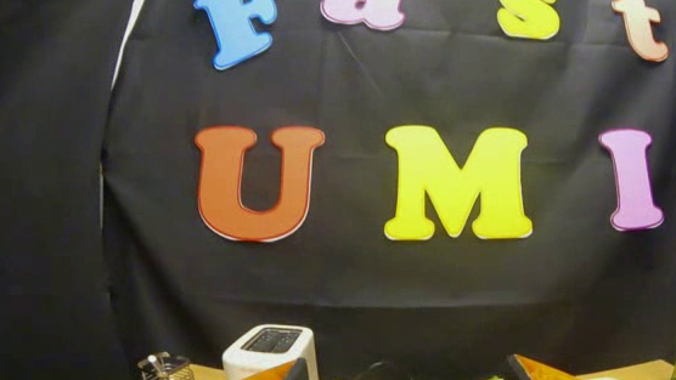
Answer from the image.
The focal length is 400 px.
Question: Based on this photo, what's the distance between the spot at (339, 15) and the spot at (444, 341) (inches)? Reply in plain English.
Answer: 41.1 in

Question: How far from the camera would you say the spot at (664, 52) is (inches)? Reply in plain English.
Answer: Depth: 35.7 in.

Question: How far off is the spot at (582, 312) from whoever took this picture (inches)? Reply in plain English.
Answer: Around 31.6 in.

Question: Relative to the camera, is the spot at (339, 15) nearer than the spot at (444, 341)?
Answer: no

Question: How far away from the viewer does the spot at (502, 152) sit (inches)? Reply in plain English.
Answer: Somewhere near 36.3 in.

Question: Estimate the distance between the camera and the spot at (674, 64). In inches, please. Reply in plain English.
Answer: The spot at (674, 64) sits about 35.2 in away.

